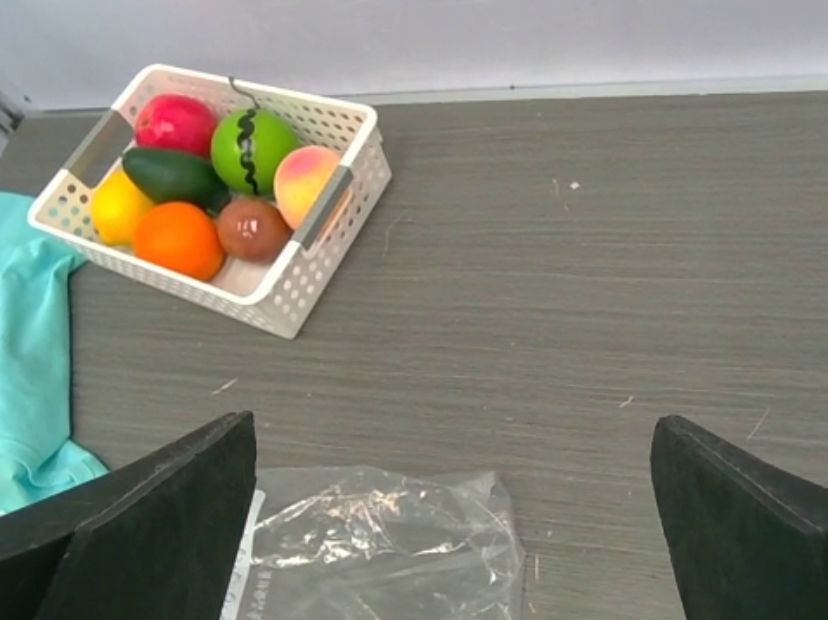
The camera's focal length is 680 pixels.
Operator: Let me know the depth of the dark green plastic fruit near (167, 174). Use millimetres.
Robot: 629 millimetres
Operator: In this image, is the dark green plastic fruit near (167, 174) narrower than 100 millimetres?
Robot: Yes
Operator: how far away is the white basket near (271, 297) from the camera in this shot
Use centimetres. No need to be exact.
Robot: 54 centimetres
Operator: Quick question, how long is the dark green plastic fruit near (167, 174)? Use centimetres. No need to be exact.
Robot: 9 centimetres
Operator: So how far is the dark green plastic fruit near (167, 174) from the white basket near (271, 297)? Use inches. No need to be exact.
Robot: 8 inches
